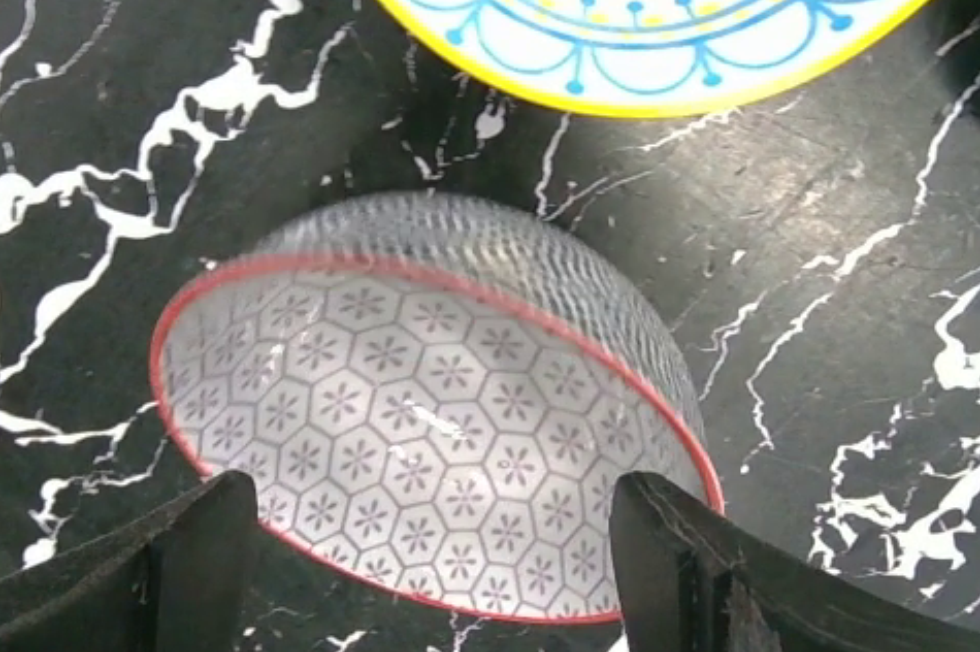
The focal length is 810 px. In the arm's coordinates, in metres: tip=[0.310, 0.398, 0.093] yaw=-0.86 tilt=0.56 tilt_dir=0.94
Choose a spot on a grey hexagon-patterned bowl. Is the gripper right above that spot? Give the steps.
Grey hexagon-patterned bowl: at (432, 376)
Going straight down, the gripper lands at: (477, 369)
Offset right in the image ≈ -0.013 m
Offset up in the image ≈ -0.002 m
Image right, in the arm's axes = (cos(yaw), sin(yaw)) = (cos(-0.86), sin(-0.86)) = (0.652, -0.758)
Image up, in the arm's axes = (-sin(yaw), cos(yaw)) = (0.758, 0.652)
Move = offset right × image right + offset up × image up = -0.013 × (0.652, -0.758) + (-0.002) × (0.758, 0.652) = (-0.010, 0.009) m
Target = tip + move = (0.310, 0.398) + (-0.010, 0.009) = (0.300, 0.407) m
Length of the move = √((-0.010)² + 0.009²) = 0.013 m
Lined up (within 0.02 m)? 0.013 < 0.02, so yes
